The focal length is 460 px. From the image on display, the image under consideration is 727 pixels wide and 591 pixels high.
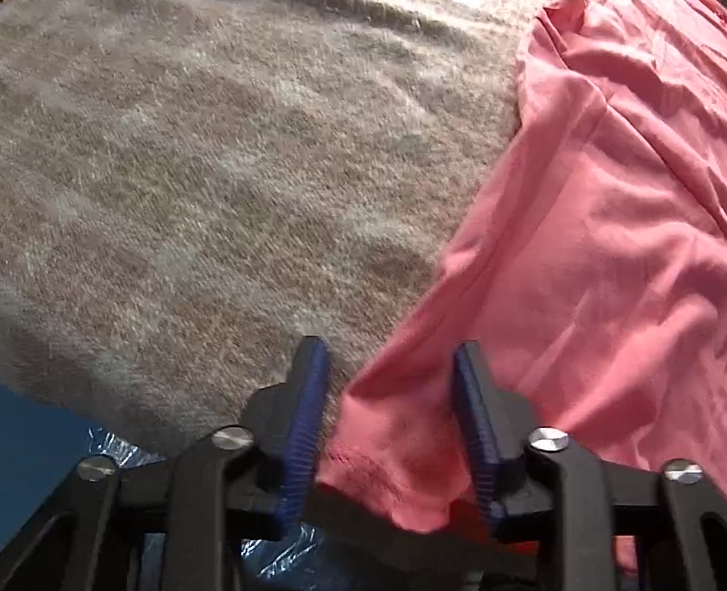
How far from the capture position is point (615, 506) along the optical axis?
0.214 feet

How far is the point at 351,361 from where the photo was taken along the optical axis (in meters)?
0.131

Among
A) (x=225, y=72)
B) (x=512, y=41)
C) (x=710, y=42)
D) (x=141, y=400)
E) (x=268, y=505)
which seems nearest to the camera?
(x=268, y=505)

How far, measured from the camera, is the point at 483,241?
0.137 metres

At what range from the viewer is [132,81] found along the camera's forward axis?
0.155 m

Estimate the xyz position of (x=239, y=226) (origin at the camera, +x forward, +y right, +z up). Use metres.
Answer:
(0.140, -0.039, 0.021)

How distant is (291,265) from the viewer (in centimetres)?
13.8

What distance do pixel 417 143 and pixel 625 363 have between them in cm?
11.0

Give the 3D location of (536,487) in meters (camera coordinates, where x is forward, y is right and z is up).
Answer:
(0.073, 0.030, -0.035)

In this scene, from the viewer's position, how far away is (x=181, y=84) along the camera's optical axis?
0.158 metres

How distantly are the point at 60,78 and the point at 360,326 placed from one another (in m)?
0.165

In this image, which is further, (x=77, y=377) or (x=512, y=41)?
(x=512, y=41)

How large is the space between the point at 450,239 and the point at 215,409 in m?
0.092

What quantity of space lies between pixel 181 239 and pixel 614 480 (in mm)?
131

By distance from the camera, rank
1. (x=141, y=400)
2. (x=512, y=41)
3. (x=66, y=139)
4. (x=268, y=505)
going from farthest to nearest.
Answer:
1. (x=512, y=41)
2. (x=66, y=139)
3. (x=141, y=400)
4. (x=268, y=505)

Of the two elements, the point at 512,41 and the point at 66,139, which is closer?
the point at 66,139

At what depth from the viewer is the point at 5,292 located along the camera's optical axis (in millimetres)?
117

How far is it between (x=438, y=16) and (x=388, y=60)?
47 millimetres

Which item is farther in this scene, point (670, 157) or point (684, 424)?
point (670, 157)

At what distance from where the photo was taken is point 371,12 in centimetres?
18.9

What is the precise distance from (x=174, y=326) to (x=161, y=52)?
0.399ft

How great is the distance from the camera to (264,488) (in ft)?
0.250

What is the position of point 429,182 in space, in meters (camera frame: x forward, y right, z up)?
(0.159, 0.023, 0.040)
